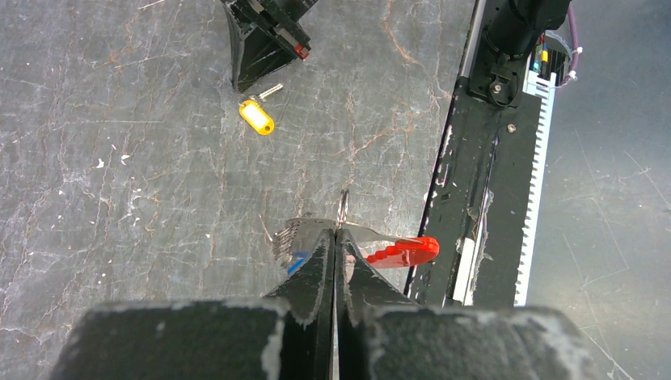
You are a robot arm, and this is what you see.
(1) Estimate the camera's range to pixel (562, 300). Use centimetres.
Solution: Around 37.5cm.
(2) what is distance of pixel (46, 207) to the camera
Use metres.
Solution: 0.355m or so.
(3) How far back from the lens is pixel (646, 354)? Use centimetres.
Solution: Close to 36.6cm.
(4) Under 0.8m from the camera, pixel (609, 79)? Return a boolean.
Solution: true
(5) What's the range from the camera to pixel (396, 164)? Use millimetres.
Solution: 408mm from the camera.
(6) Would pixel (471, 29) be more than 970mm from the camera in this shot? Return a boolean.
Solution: false
